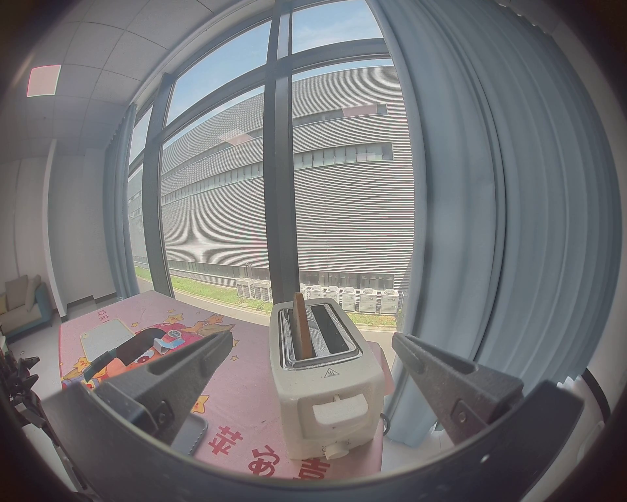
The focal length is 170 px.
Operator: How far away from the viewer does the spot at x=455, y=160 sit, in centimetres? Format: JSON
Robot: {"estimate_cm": 33.4}
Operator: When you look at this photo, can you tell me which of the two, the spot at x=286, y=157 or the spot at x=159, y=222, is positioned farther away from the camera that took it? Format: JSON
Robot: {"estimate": "spot at x=159, y=222"}
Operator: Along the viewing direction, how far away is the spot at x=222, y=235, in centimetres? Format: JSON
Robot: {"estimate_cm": 98.1}
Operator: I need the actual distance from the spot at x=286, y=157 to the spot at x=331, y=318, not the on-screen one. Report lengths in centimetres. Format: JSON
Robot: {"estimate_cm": 71.9}
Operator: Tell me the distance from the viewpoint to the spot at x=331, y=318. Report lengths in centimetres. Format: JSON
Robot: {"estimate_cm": 25.7}
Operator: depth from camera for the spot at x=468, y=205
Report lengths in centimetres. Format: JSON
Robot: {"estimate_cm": 34.0}
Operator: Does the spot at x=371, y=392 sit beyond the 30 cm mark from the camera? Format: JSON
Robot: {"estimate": false}
